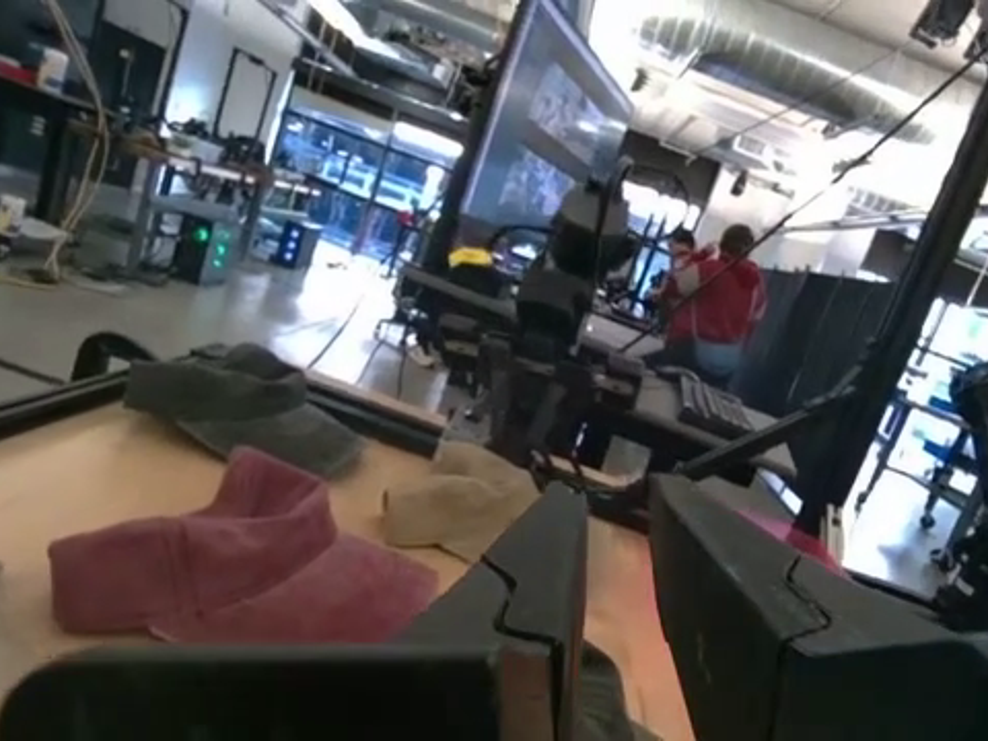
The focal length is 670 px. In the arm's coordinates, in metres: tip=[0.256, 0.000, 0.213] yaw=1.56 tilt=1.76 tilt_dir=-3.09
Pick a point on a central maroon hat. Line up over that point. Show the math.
Central maroon hat: at (245, 573)
Where the gripper would land: below the image
Error right in the image ≈ -0.127 m
Error up in the image ≈ 0.244 m
Image right, in the arm's axes = (cos(yaw), sin(yaw)) = (cos(1.56), sin(1.56)) = (0.011, 1.000)
Image up, in the arm's axes = (-sin(yaw), cos(yaw)) = (-1.000, 0.011)
Move = error right × image right + error up × image up = -0.127 × (0.011, 1.000) + 0.244 × (-1.000, 0.011) = (-0.245, -0.124) m
New position = tip + move = (0.256, 0.000) + (-0.245, -0.124) = (0.011, -0.124) m
Length of the move = √((-0.245)² + (-0.124)²) = 0.275 m
Lined up before the move (within 0.02 m)? 0.275 ≥ 0.02, so no
